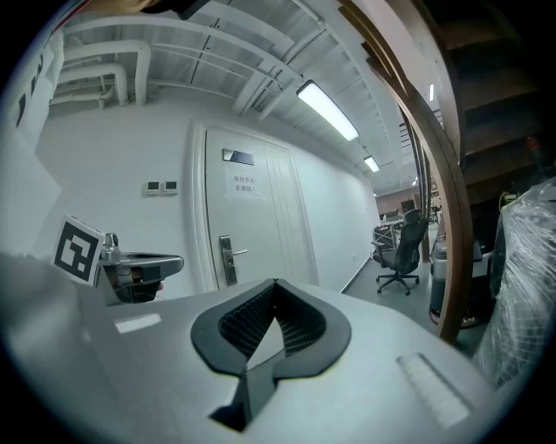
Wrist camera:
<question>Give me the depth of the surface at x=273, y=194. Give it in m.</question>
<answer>1.158 m</answer>
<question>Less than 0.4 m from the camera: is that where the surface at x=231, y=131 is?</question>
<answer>nope</answer>
